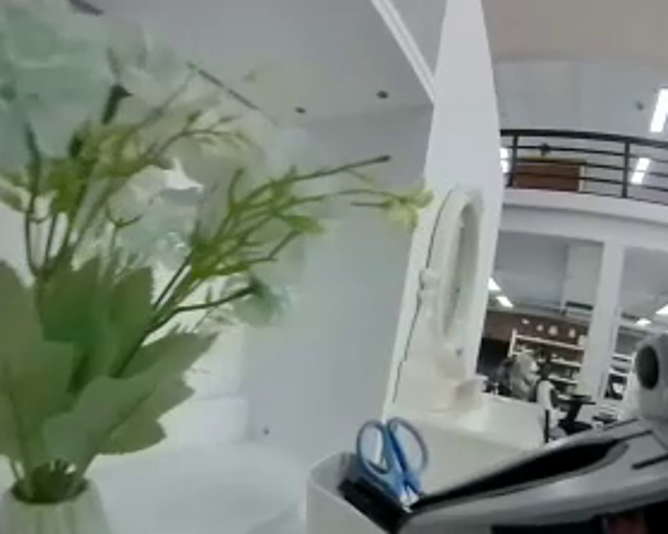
does the point at (460, 154) sit closer to the lens than the point at (216, 470) does
True or false?
Answer: False
Distance from camera: which is greater, the point at (106, 271) or the point at (453, 247)?
Answer: The point at (453, 247)
Depth to the point at (640, 425), please. Use m. Round it.
Answer: 0.10 m
The point at (353, 465) and the point at (503, 487): which of them is farther from the lens?
Answer: The point at (353, 465)
How much is the distance from the point at (503, 487) to the point at (453, 247)? Use m. Round it.
Answer: 1.31 m
